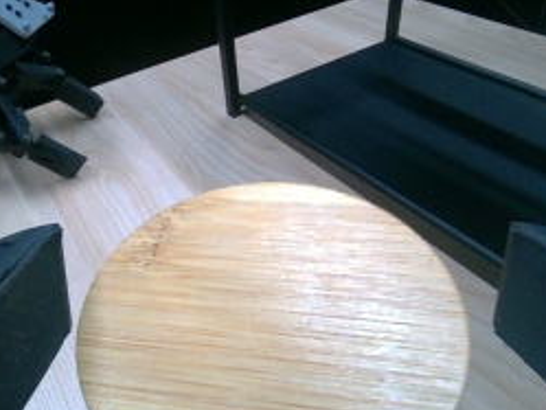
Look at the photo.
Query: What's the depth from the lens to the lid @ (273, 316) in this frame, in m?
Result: 0.083 m.
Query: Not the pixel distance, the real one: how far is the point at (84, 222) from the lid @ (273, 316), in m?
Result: Estimated: 0.285 m.
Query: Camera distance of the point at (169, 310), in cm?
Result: Estimated at 8.5 cm.
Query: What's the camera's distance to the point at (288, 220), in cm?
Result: Roughly 10.1 cm from the viewpoint.
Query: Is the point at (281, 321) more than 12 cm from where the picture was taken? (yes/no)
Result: no
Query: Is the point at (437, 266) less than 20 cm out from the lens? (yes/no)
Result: yes
